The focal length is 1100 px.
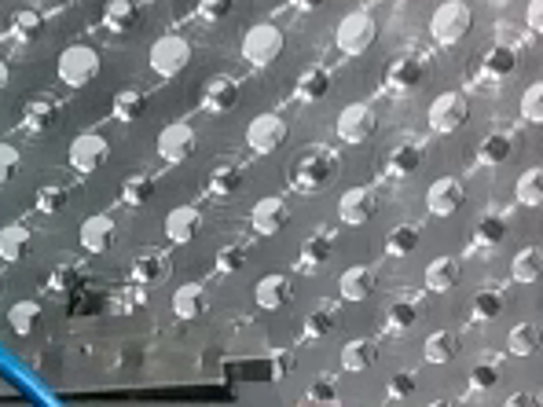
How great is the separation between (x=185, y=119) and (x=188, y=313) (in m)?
0.052

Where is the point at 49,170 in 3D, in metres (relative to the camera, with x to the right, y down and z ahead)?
(-0.053, -0.008, 0.261)

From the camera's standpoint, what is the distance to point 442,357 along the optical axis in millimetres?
302

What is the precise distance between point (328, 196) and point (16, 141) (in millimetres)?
77

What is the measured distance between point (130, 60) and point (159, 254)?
50 mm

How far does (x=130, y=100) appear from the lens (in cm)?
26.1

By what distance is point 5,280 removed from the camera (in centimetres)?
26.9

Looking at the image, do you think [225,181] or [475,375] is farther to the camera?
[475,375]

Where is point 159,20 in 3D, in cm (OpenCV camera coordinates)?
(-2.5, -4.2, 25.3)

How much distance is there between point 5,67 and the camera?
0.251 metres

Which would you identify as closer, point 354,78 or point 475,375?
point 354,78

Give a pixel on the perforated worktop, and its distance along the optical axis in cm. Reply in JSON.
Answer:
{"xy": [504, 89], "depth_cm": 27.4}

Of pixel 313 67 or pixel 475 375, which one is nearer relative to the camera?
pixel 313 67

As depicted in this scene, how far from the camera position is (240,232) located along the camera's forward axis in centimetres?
27.6

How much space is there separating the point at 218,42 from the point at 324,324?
0.269ft

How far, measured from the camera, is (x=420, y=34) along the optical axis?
0.871 feet

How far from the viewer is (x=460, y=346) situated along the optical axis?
0.986 feet

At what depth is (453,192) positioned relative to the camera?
11.18 inches
